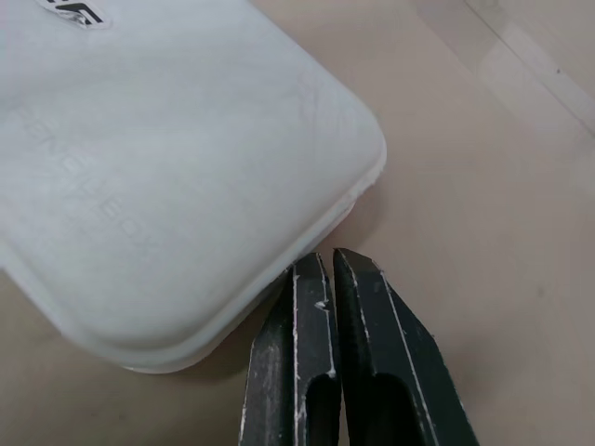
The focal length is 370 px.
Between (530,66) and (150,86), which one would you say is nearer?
(150,86)

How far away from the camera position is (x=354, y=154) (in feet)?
0.309

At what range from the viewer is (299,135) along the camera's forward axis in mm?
91

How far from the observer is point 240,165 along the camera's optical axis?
84mm

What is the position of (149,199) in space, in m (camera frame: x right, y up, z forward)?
(-0.029, 0.005, 0.075)

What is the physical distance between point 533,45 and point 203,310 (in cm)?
21.3

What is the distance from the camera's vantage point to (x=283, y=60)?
101mm

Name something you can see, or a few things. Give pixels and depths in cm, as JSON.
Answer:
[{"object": "box", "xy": [168, 167], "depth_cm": 7.9}]

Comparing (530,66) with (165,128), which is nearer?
(165,128)

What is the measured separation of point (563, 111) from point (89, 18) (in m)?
0.191

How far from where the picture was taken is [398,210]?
111mm

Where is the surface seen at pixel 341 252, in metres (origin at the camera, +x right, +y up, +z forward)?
(0.011, -0.006, 0.081)

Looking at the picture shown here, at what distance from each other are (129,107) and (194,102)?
0.58 inches

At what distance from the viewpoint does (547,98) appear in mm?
168

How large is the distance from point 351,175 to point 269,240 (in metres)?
0.029

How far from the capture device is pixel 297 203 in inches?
3.29

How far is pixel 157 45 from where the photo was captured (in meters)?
0.094
